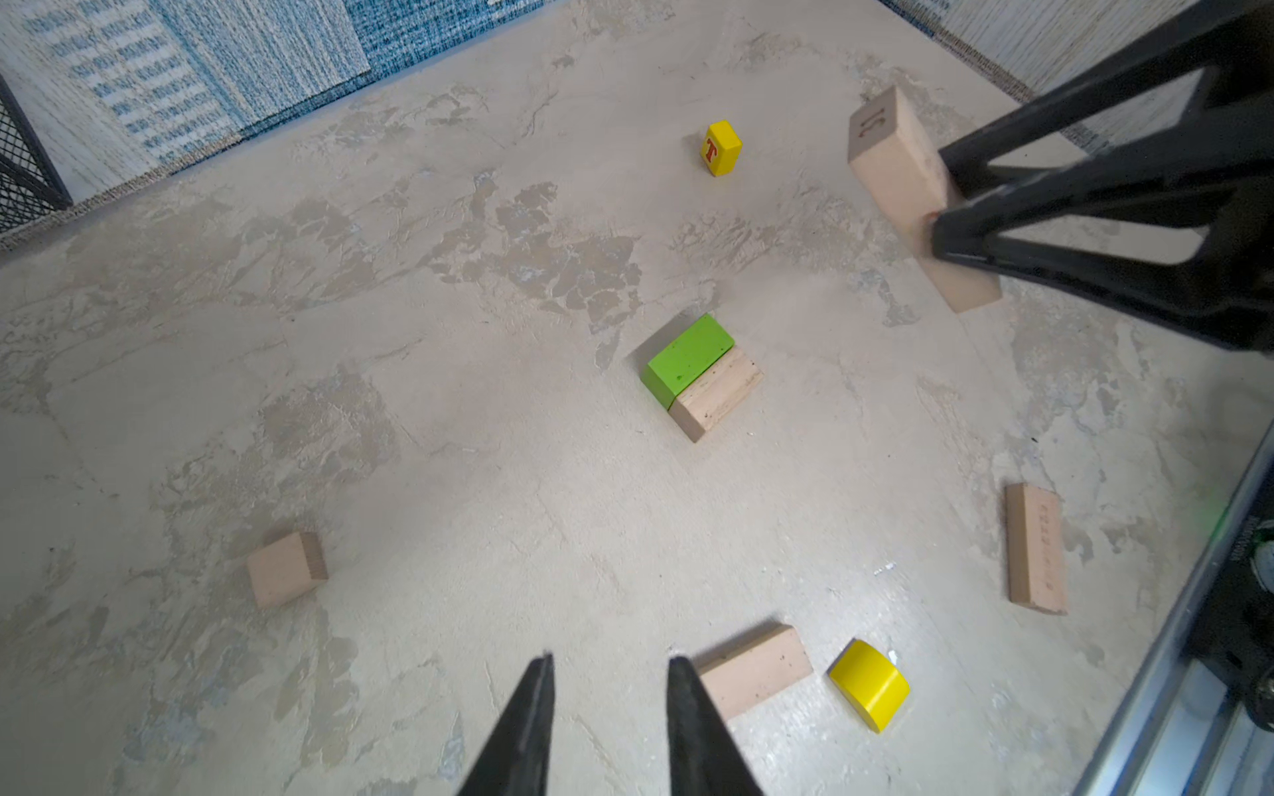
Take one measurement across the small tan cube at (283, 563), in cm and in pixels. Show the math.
Physical size ≈ 3.3 cm
Opposite edges: (273, 542), (299, 596)
Size in the image = sqrt((299 - 273)^2 + (596 - 542)^2) = 60 px
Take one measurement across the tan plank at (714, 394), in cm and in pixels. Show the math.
Physical size ≈ 6.6 cm
Opposite edges: (679, 426), (752, 361)
Size in the image = sqrt((752 - 679)^2 + (426 - 361)^2) = 98 px
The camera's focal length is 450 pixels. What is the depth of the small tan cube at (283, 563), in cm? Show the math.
Depth = focal length * physical size / size in the image = 450 * 3.3 / 60 = 24.8 cm
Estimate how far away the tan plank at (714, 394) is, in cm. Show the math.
Depth = focal length * physical size / size in the image = 450 * 6.6 / 98 = 30.3 cm
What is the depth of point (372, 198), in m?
0.375
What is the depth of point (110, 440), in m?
0.292
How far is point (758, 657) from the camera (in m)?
0.259
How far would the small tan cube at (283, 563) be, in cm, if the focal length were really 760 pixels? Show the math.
Depth = focal length * physical size / size in the image = 760 * 3.3 / 60 = 41.8 cm
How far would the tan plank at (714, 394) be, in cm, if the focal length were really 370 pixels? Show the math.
Depth = focal length * physical size / size in the image = 370 * 6.6 / 98 = 24.9 cm
